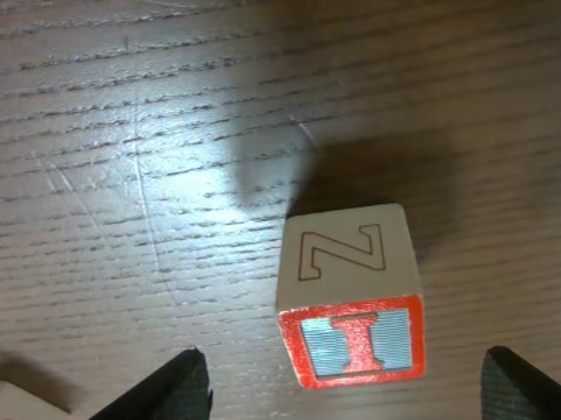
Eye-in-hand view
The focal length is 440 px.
1. How much distance separates the camera from the surface at (90, 52)?
90mm
2. The surface at (75, 7) — depth?
85mm
3. The surface at (82, 315) vs the surface at (416, 362): is the first one nearer the camera? Write 1 for yes and 0 for no.
0
4. dist the surface at (416, 362) to the surface at (90, 52)?
93mm
5. What's the distance from my viewpoint to the surface at (541, 187)?
99mm
